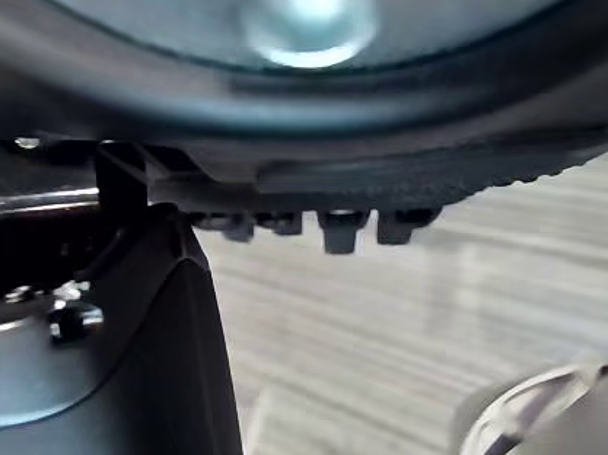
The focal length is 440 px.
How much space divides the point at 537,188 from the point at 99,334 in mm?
675

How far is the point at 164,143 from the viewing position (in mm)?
56

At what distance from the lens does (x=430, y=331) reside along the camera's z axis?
62.1cm

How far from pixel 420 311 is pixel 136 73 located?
62.6 cm

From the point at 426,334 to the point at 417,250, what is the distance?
4.76 inches

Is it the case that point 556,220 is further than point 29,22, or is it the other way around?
point 556,220

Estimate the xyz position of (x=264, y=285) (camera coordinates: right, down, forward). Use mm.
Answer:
(-64, 94, 707)

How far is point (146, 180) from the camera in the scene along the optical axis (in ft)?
0.21

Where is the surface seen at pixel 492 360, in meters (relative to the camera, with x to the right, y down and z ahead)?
(0.247, 0.177, 0.592)

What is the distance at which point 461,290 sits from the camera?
24.52 inches

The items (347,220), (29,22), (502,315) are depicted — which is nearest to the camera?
(29,22)

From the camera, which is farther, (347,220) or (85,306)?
(347,220)

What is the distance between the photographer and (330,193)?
75 mm

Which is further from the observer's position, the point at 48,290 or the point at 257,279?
the point at 257,279

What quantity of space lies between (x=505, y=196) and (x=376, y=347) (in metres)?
0.28

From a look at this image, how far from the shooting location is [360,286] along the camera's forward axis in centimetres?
66.3

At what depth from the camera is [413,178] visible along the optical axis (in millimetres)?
70

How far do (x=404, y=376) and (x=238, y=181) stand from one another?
60.6 cm

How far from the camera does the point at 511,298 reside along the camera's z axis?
604 millimetres

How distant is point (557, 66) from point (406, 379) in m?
0.61

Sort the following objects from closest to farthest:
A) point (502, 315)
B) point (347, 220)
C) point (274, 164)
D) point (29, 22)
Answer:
1. point (29, 22)
2. point (274, 164)
3. point (347, 220)
4. point (502, 315)

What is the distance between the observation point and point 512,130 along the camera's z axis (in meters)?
0.06

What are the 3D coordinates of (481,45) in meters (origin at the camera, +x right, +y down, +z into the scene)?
(0.020, -0.021, 0.055)
